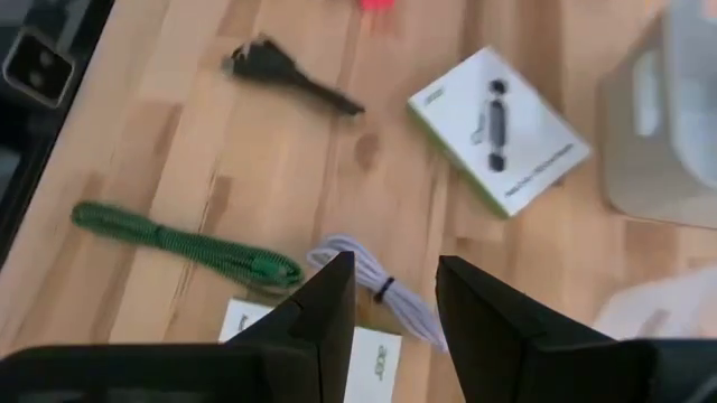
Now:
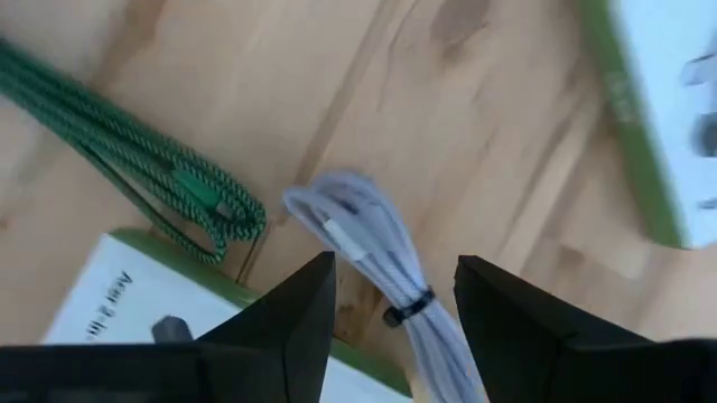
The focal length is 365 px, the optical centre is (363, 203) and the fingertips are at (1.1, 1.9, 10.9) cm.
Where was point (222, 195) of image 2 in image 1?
[279, 264]
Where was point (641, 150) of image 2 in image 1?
[470, 178]
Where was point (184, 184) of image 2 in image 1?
[259, 264]
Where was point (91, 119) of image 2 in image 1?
[211, 248]
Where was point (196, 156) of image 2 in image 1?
[262, 249]
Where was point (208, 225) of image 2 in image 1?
[275, 281]
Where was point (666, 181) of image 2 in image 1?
[485, 189]
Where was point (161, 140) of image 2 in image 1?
[245, 247]
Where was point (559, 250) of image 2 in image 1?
[455, 240]
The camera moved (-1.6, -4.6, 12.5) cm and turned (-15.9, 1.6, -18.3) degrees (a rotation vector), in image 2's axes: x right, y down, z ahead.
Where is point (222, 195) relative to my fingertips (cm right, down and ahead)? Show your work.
In image 1: (279, 264)
Lens distortion: small
Corrected for the turn = (279, 264) rotated by (15.9, -1.6, 18.3) degrees = (269, 132)
Parallax in y = 132 − 195 = -63 px
Pixels from centre = 132 − 203 = -71 px
Depth = (focal length × move down − pixels from centre × move ahead) ÷ parallax = (365 × (-4.6) − (-71) × 12.5) ÷ (-63) = (-1679 − (-887.5)) ÷ (-63) = -791.5 ÷ (-63) = 12.6 cm
Right of the camera = (x − centre x) × depth ÷ focal length = (222 − 363) × 12.6 ÷ 365 = -4.9 cm
Down from the camera = (y − centre y) × depth ÷ focal length = (195 − 203) × 12.6 ÷ 365 = -0.3 cm
From the fingertips = (right, down, depth) − fingertips = (-4.9, -0.3, 12.6) − (1.1, 1.9, 10.9) = (-6.0, -2.2, 1.7) cm
Would the fingertips close on that exact spot? no
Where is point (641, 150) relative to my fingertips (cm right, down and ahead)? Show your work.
In image 1: (470, 178)
Lens distortion: small
Corrected for the turn = (470, 178) rotated by (15.9, -1.6, 18.3) degrees = (483, 110)
Parallax in x = 483 − 641 = -158 px
Pixels from centre = 483 − 363 = 120 px
Depth = (focal length × move right − pixels from centre × move ahead) ÷ parallax = (365 × (-1.6) − 120 × 12.5) ÷ (-158) = (-584 − 1500) ÷ (-158) = -2084 ÷ (-158) = 13.2 cm
Right of the camera ≈ 10.2 cm
Down from the camera ≈ -2.0 cm
From the fingertips = (right, down, depth) − fingertips = (10.2, -2.0, 13.2) − (1.1, 1.9, 10.9) = (9.1, -3.9, 2.3) cm
Would the fingertips close on that exact spot? no
